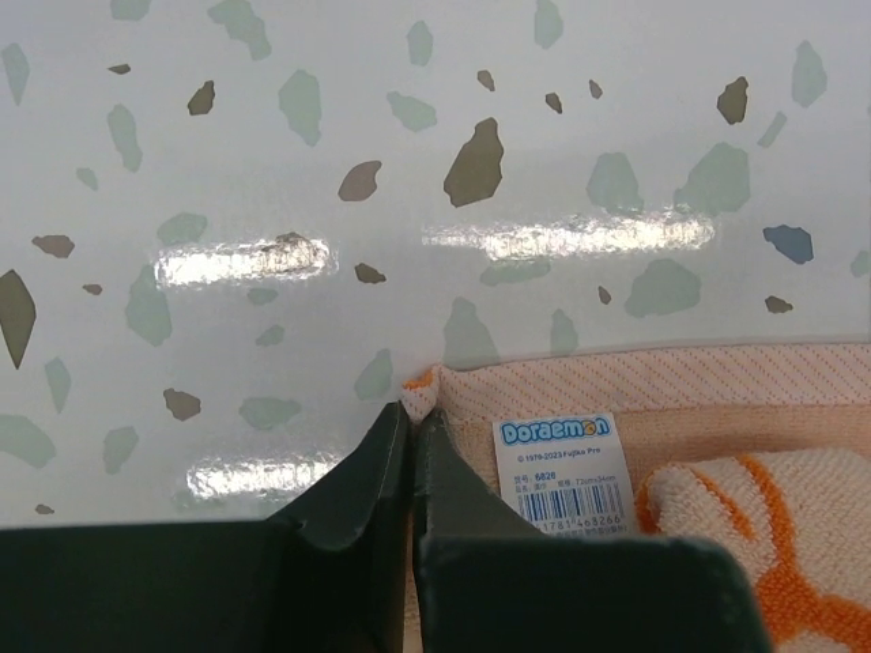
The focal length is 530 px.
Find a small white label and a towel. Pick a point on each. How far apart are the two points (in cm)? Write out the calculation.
Small white label: at (564, 476), depth ≈ 14.8 cm
Towel: at (791, 513), depth ≈ 11.2 cm
Gap across the image ≈ 4.1 cm
Depth gap = 14.8 − 11.2 = 3.6 cm
Total distance = √(gap across the image² + depth gap²) = √(4.1² + 3.6²) = 5.5 cm
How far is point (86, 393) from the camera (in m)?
0.151
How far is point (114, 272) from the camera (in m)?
0.148
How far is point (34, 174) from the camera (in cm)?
14.5
